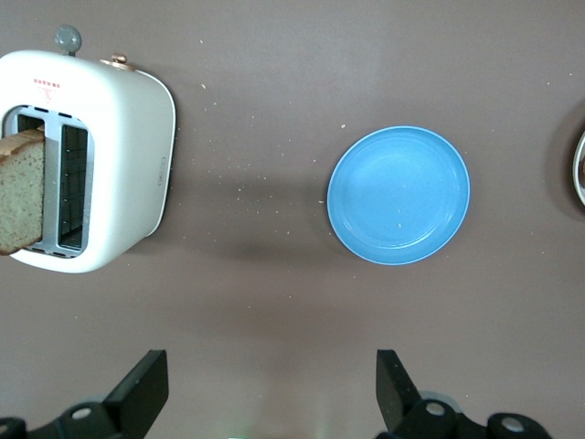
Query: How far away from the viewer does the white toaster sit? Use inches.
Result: 13.6
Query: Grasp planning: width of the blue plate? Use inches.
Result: 7.9
